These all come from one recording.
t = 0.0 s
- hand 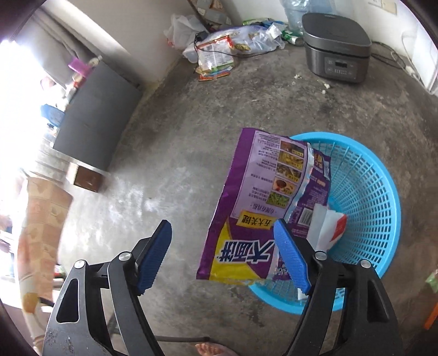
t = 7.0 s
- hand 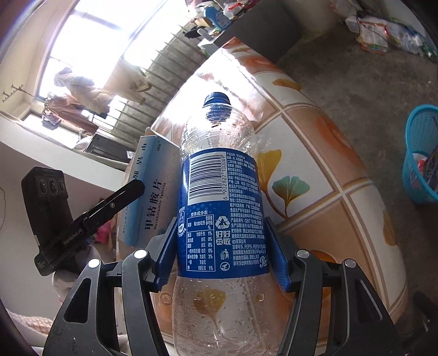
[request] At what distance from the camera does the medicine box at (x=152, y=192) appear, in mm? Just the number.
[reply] 171
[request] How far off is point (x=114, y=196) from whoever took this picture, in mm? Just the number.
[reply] 139
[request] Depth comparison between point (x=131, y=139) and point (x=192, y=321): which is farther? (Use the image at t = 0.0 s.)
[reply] point (x=131, y=139)
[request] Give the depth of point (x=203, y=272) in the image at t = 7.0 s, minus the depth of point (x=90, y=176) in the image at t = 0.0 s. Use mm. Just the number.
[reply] -700
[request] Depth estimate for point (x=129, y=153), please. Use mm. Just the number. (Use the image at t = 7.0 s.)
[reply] 1671
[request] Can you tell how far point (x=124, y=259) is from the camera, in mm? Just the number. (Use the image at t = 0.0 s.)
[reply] 65
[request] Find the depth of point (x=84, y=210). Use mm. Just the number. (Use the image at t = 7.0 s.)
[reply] 1209
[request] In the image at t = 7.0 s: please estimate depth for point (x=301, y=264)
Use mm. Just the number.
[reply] 66
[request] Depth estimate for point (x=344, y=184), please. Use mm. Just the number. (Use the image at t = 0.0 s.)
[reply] 264
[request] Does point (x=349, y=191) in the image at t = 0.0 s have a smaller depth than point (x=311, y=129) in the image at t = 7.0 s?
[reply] No
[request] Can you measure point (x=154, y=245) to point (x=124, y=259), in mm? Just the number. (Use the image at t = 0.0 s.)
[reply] 20
